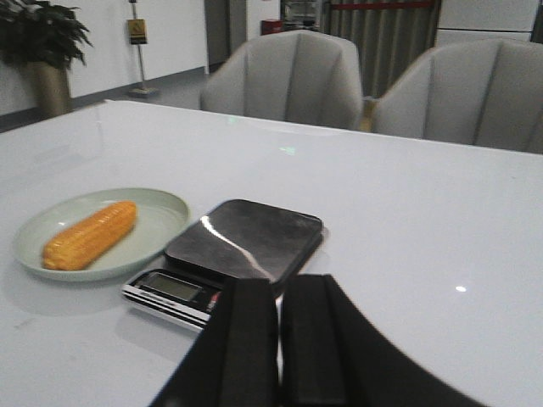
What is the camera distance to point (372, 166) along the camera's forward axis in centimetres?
72.4

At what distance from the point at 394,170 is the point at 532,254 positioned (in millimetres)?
268

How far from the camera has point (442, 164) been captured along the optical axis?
73.0 centimetres

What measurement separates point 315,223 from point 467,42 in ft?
2.743

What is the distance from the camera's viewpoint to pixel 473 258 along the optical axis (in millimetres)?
478

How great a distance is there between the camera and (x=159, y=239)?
50.8cm

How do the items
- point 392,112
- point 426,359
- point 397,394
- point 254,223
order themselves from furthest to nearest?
1. point 392,112
2. point 254,223
3. point 426,359
4. point 397,394

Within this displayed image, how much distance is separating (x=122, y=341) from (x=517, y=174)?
0.637 m

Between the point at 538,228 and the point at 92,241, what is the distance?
21.22 inches

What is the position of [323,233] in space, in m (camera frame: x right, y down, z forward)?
(0.065, 0.048, 0.500)

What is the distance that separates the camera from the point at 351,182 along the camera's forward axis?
667 millimetres

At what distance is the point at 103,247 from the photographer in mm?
474

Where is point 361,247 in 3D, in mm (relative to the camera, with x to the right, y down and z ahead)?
(110, 64, 500)

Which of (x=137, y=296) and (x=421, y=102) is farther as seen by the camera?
(x=421, y=102)

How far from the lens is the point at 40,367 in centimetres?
35.0

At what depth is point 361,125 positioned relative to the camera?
1.088 m

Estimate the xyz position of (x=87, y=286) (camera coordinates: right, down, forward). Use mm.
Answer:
(-191, 98, 443)

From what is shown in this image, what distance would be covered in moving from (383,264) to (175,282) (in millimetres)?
228

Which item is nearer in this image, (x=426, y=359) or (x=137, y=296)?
(x=426, y=359)

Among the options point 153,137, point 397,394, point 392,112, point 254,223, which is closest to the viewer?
point 397,394

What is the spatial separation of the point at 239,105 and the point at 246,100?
1.04 inches

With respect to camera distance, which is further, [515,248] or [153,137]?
[153,137]

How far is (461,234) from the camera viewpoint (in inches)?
20.65
